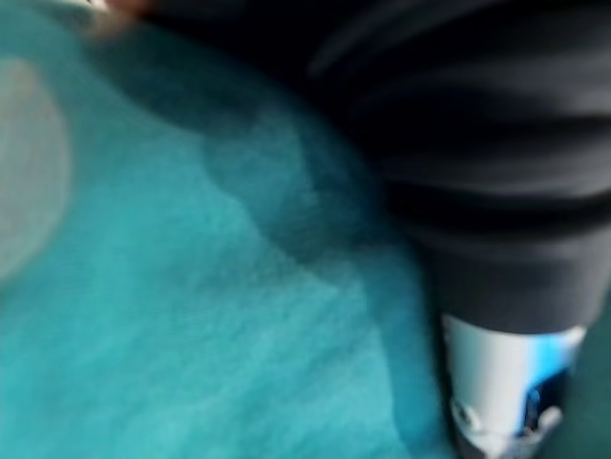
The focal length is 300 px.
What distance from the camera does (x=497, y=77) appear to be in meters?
0.07

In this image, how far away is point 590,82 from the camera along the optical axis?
63 mm

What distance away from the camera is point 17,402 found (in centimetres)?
9.3

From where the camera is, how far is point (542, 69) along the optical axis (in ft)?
0.20

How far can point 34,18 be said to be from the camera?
0.08 metres

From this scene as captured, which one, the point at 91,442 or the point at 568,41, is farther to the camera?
the point at 91,442

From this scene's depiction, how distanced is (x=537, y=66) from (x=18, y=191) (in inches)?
6.63

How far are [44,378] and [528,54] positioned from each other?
0.517 feet

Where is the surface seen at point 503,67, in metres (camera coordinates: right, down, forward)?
(0.041, -0.038, 0.064)

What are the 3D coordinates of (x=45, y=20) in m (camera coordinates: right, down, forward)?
(-0.078, -0.066, 0.085)

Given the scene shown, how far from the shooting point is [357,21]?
2.94 inches

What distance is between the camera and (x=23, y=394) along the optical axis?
0.307ft

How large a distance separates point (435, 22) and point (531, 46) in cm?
2.0

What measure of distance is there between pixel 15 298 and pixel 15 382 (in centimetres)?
2.6

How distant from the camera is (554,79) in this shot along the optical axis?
2.46 inches

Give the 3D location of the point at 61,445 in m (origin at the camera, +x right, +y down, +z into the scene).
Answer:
(-0.082, 0.065, 0.097)

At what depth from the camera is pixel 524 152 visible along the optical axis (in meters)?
0.09

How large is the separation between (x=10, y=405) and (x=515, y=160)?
0.567 ft

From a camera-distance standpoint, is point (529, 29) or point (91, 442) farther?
point (91, 442)
